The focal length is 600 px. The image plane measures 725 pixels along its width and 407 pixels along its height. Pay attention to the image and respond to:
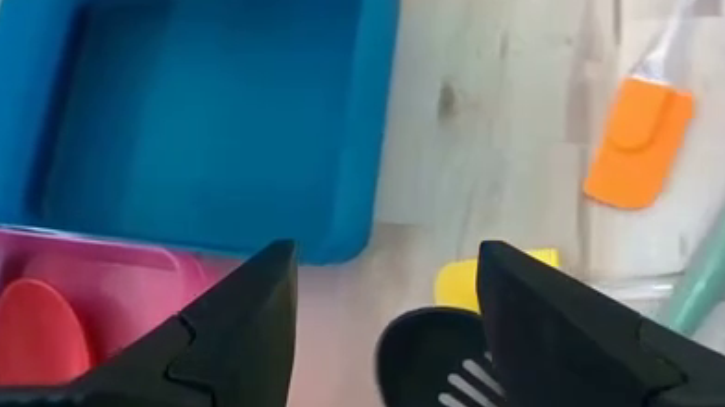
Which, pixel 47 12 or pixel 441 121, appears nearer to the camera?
pixel 441 121

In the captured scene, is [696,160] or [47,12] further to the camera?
[47,12]

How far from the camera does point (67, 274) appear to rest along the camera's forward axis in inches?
14.96

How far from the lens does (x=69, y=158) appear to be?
0.40 m

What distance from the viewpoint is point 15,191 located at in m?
0.38

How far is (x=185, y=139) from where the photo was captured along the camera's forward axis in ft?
1.22

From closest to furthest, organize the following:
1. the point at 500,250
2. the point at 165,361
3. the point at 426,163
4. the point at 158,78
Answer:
the point at 165,361 < the point at 500,250 < the point at 426,163 < the point at 158,78

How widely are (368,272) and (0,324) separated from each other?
23.4 cm

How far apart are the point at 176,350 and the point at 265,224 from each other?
0.906 ft

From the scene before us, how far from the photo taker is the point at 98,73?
40.6cm

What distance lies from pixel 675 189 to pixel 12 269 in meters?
0.39

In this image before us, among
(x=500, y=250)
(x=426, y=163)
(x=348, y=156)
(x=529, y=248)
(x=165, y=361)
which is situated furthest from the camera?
(x=426, y=163)

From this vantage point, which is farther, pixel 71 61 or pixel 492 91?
pixel 71 61

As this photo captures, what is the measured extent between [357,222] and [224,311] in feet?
0.71

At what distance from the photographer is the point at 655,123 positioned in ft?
0.91

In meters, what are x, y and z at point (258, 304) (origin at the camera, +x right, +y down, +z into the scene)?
(-0.014, 0.013, 0.079)

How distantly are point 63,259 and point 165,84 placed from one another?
0.13 meters

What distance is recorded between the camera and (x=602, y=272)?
279 mm

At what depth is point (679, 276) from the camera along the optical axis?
0.27m

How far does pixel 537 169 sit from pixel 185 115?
8.52 inches

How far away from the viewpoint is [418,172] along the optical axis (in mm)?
317

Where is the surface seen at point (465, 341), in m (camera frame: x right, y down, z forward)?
(0.044, 0.060, 0.269)

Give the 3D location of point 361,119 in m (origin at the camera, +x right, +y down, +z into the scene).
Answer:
(-0.001, -0.040, 0.282)
